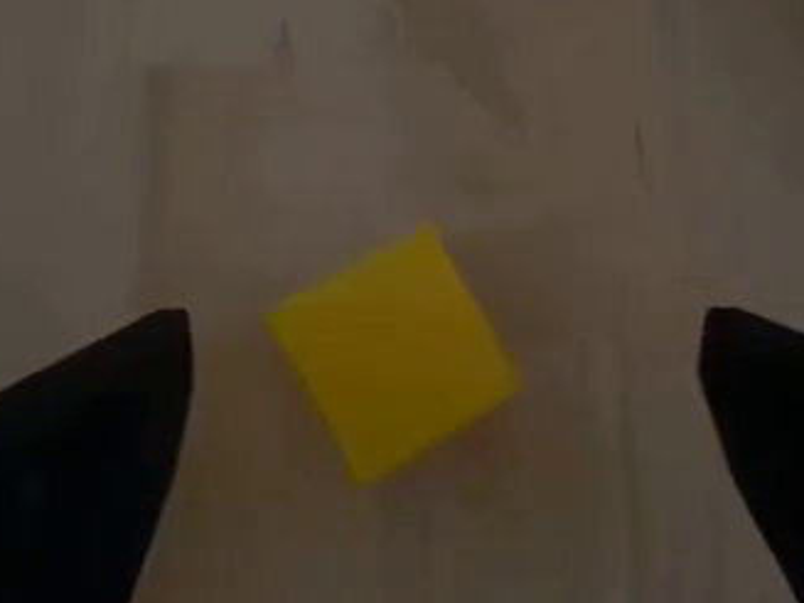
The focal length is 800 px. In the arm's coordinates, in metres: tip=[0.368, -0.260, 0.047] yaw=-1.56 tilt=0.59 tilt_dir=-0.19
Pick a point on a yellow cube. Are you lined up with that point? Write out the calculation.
Yellow cube: at (394, 353)
Spot straight below the gripper: (429, 358)
Offset right in the picture ≈ -0.006 m
Offset up in the picture ≈ 0.001 m
Picture right, in the arm's axes = (cos(yaw), sin(yaw)) = (cos(-1.56), sin(-1.56)) = (0.011, -1.000)
Picture up, in the arm's axes = (-sin(yaw), cos(yaw)) = (1.000, 0.011)
Move = offset right × picture right + offset up × picture up = -0.006 × (0.011, -1.000) + 0.001 × (1.000, 0.011) = (0.001, 0.006) m
New position = tip + move = (0.368, -0.260) + (0.001, 0.006) = (0.369, -0.254) m
Distance to move = √(0.001² + 0.006²) = 0.006 m
Lined up (within 0.02 m)? 0.006 < 0.02, so yes
